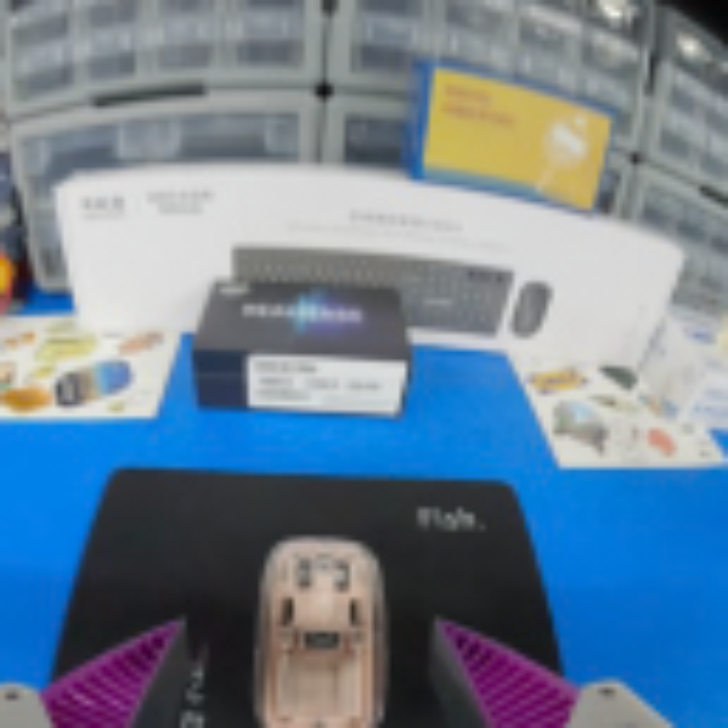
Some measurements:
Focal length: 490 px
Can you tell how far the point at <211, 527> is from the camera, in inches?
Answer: 10.1 inches
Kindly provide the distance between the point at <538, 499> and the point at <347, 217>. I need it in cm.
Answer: 24.1 centimeters
